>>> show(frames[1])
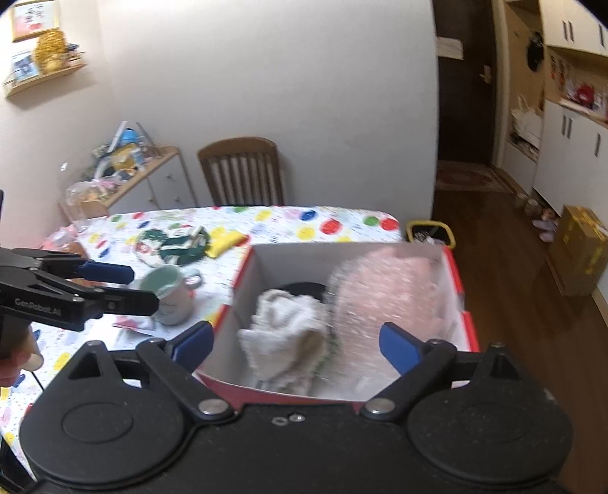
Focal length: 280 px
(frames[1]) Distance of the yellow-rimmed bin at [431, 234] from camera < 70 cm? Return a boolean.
false
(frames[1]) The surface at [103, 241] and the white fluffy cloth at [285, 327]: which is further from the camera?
surface at [103, 241]
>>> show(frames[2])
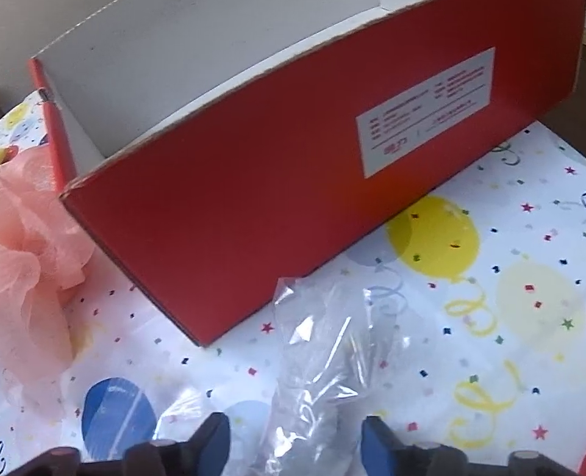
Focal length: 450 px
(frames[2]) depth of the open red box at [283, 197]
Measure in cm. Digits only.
15.5
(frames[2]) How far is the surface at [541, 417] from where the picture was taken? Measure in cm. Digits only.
13.6
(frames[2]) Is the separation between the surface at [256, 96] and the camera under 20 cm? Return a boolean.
true
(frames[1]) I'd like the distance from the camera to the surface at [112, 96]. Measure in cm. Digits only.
113.8
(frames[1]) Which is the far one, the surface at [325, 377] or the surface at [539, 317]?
surface at [539, 317]
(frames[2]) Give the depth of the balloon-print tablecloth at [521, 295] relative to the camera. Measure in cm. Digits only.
16.7
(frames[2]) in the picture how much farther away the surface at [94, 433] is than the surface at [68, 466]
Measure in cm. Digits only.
10.5
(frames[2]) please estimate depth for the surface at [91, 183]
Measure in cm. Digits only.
11.2
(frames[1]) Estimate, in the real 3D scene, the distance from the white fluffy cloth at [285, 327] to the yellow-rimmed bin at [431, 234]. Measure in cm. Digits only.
128.1
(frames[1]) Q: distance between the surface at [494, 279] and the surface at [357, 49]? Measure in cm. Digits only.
138.4
